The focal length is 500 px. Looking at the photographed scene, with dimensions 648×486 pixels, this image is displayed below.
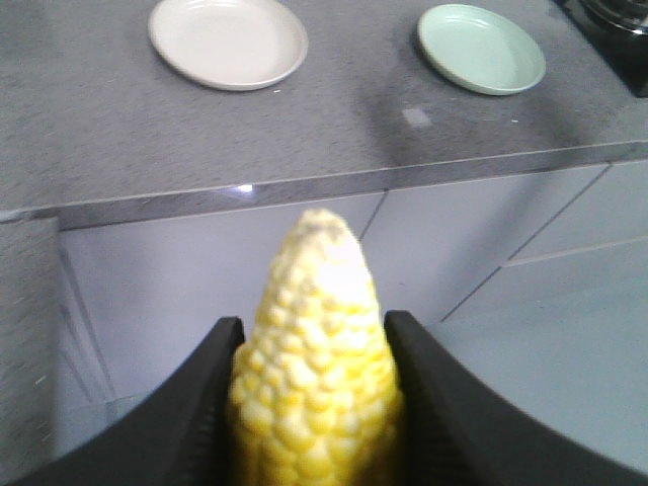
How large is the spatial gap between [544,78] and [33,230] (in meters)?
0.736

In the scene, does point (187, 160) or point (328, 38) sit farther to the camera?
point (328, 38)

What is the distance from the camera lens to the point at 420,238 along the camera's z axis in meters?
0.842

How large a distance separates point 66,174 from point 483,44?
63.6 centimetres

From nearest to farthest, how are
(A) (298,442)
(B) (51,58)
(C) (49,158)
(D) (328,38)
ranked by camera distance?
1. (A) (298,442)
2. (C) (49,158)
3. (B) (51,58)
4. (D) (328,38)

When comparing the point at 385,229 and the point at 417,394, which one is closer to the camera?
the point at 417,394

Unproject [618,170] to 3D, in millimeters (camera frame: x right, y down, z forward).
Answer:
(526, -88, 865)

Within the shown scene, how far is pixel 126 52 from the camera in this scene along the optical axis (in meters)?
0.633

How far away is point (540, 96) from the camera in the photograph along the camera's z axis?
2.480 feet

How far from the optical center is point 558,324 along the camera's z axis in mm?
1555

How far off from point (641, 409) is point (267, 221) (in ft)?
4.617

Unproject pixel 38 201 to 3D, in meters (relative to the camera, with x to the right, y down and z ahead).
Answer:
(-0.272, -0.020, 0.498)

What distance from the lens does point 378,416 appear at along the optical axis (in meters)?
0.093

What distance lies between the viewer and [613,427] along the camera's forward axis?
1.402 metres

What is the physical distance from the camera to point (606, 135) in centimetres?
74.4

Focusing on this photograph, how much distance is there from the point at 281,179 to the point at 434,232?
363mm

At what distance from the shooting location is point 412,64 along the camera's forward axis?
0.739 m

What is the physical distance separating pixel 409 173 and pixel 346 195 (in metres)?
0.086

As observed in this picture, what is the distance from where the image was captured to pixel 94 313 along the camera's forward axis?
710mm

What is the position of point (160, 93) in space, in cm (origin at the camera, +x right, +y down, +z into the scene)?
(-18.5, -15.5, 60.7)

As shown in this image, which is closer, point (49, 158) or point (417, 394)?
point (417, 394)

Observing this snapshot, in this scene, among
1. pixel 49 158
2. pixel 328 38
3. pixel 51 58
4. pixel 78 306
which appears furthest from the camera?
pixel 328 38

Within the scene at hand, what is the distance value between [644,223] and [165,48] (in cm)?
112.8
